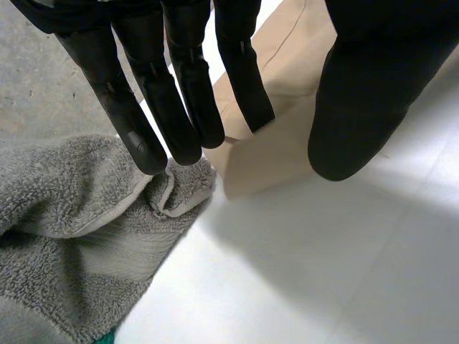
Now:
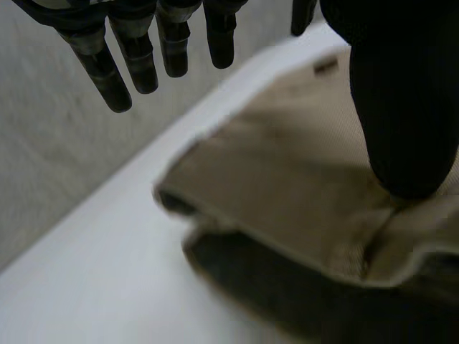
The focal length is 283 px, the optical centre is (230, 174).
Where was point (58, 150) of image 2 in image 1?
out of view
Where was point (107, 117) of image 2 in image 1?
out of view
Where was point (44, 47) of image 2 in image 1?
out of view
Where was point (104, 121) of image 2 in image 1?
out of view
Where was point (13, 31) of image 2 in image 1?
out of view
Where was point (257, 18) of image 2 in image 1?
out of view
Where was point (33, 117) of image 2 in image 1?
out of view
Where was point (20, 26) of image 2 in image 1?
out of view
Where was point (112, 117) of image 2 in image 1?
out of view
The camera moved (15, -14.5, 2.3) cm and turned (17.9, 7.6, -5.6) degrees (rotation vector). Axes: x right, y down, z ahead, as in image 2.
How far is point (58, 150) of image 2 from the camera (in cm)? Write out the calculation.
In image 1: out of view, so can't triangulate
Depth by eye ≈ 56.8 cm
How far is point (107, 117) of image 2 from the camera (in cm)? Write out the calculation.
In image 1: out of view, so can't triangulate
Depth by eye ≈ 62.1 cm
